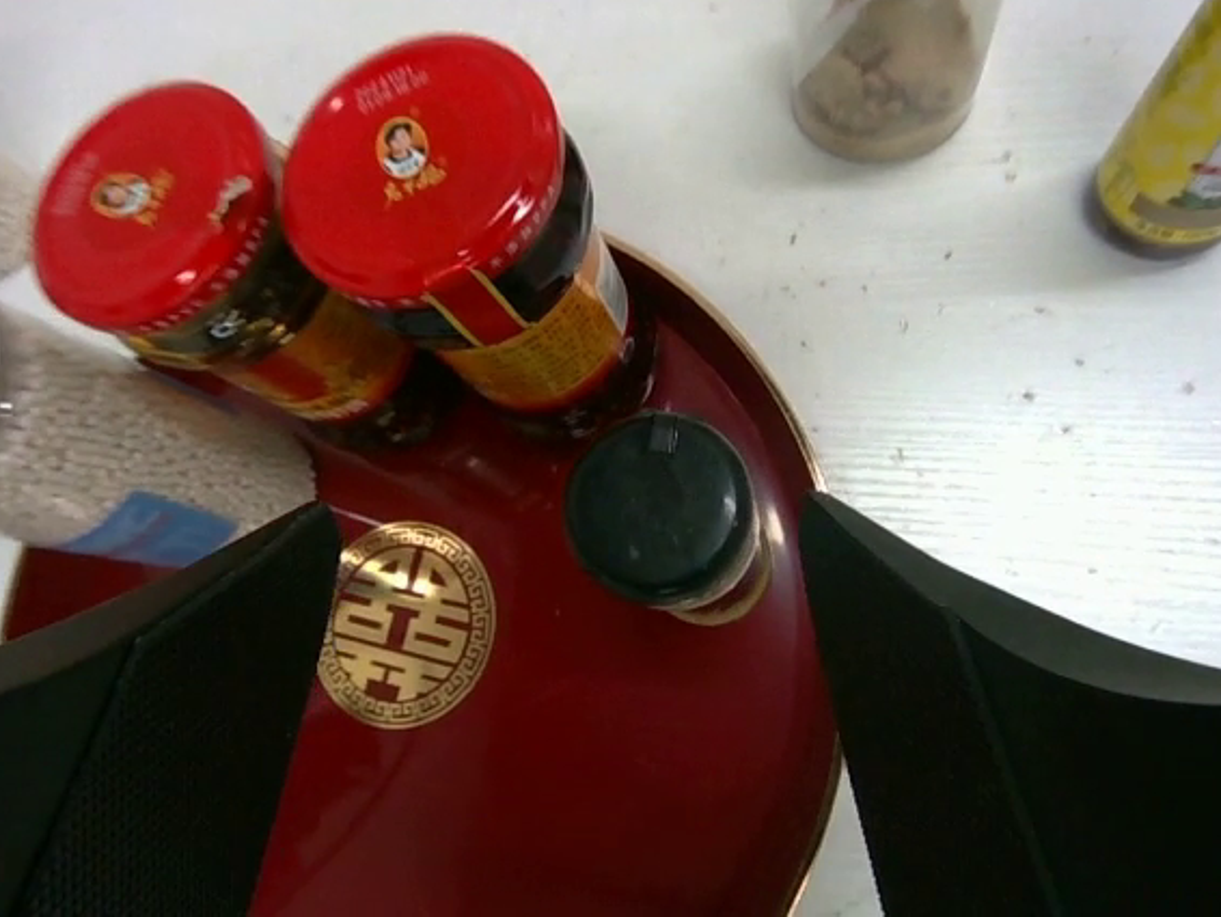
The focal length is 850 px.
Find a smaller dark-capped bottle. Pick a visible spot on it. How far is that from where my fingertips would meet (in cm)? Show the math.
Where the fingertips would meet: pixel (566, 517), depth ≈ 14.9 cm
Smaller dark-capped bottle: pixel (661, 512), depth ≈ 17.6 cm
Ahead = object depth - fingertip depth = 17.6 - 14.9 = 2.7 cm
Right of the fingertips ≈ 1.9 cm
Down from the fingertips ≈ 0.3 cm
Total distance = √(ahead² + right² + down²) = √(2.7² + 1.9² + 0.3²) = 3.3 cm
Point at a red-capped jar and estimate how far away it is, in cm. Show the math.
Location: (434, 173)
Edge pixels: (359, 303), (590, 191)
Apparent span = √((590 - 359)² + (303 - 191)²) = 257 px
Physical span ≈ 5.9 cm
Depth = focal length · physical span / apparent span = 850 · 5.9 / 257 = 19.5 cm
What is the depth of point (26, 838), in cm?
6.9
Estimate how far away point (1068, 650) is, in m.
0.078
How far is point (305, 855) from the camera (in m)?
0.282
